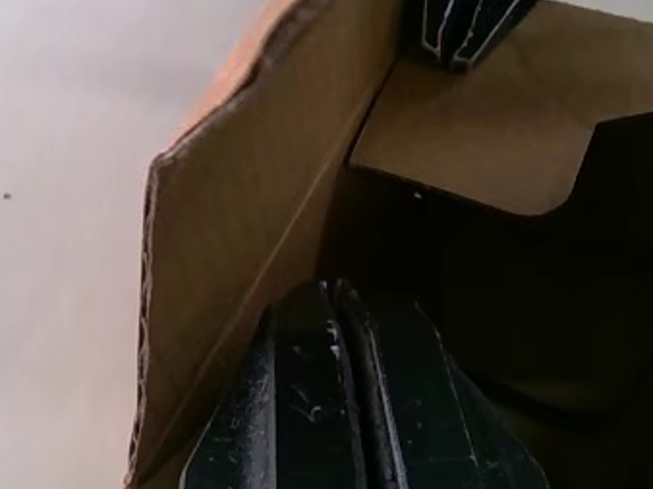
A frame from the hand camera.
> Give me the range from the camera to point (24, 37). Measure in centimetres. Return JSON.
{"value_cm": 20.4}
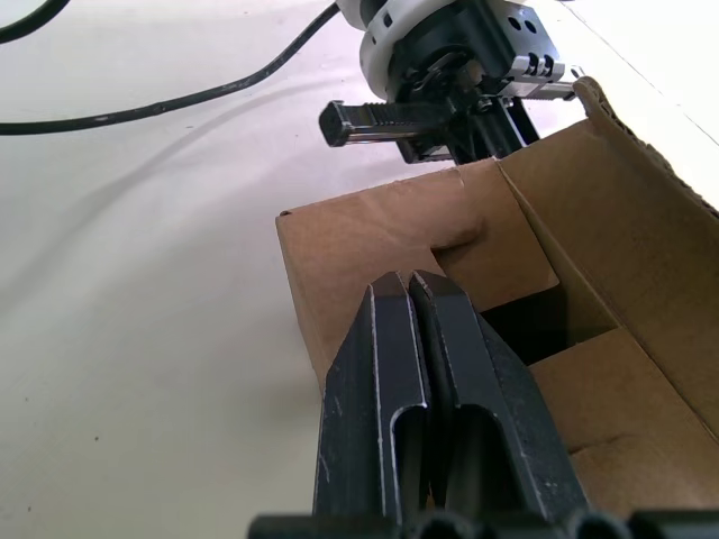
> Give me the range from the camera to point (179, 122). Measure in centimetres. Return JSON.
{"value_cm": 19.7}
